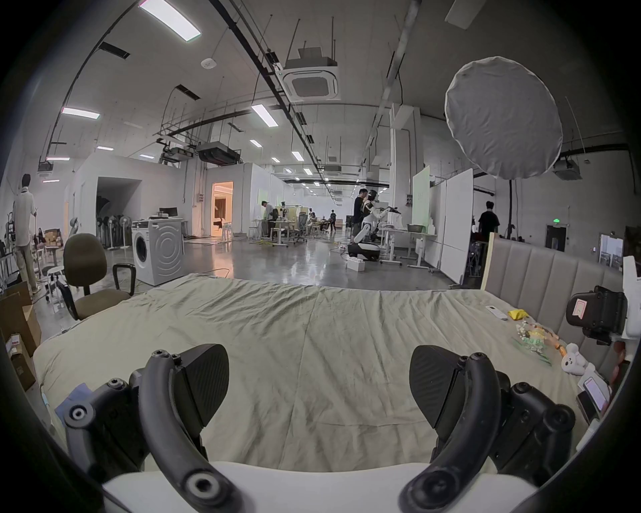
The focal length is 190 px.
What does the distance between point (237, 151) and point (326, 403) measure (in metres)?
8.311

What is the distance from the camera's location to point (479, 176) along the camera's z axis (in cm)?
587.4

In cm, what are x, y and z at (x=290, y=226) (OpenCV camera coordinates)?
(-101.3, -102.1, 620.9)

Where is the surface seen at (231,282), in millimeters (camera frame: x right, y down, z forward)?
(-500, 139, 990)

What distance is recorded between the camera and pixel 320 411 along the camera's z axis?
11.58 inches

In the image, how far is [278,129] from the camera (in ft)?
19.363

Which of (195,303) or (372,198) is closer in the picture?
(195,303)

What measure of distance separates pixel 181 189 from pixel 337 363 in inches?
327.21

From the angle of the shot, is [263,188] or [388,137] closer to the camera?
[388,137]

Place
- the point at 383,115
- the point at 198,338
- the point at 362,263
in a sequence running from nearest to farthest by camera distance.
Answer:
the point at 198,338 < the point at 362,263 < the point at 383,115

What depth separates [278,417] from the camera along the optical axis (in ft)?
0.892

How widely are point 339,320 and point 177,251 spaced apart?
98.93 inches

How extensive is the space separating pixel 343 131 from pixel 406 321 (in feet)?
25.141

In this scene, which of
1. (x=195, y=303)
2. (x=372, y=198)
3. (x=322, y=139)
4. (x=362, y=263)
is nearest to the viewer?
(x=195, y=303)

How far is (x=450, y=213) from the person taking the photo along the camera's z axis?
2742mm

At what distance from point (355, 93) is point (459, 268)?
5.613 meters

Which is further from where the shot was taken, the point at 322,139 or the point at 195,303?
the point at 322,139

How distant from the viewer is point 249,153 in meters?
6.760

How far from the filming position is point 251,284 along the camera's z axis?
99.9cm

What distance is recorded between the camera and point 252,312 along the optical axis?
0.681 m

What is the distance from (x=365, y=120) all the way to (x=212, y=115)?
5333mm

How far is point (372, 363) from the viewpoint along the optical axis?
1.442 ft

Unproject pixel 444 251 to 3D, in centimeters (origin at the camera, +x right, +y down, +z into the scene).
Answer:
(224.3, -10.3, 298.4)
